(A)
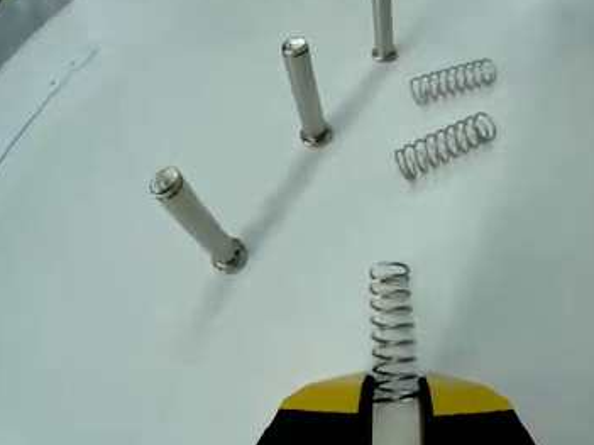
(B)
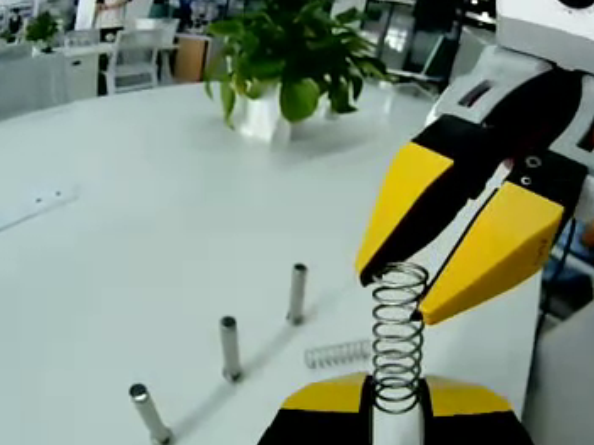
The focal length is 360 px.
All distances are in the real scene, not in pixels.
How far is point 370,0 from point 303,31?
5.964 m
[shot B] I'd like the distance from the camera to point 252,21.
0.639 m
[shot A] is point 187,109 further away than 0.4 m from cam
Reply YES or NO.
NO
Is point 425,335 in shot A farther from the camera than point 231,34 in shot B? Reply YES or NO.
NO
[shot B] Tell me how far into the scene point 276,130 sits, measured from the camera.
0.707 m
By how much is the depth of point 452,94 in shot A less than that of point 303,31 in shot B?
0.395 m
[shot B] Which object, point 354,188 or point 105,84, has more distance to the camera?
point 105,84
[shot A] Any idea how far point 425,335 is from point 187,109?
0.202 m
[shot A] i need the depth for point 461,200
0.147 m
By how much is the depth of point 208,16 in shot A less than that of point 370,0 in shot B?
4.967 m
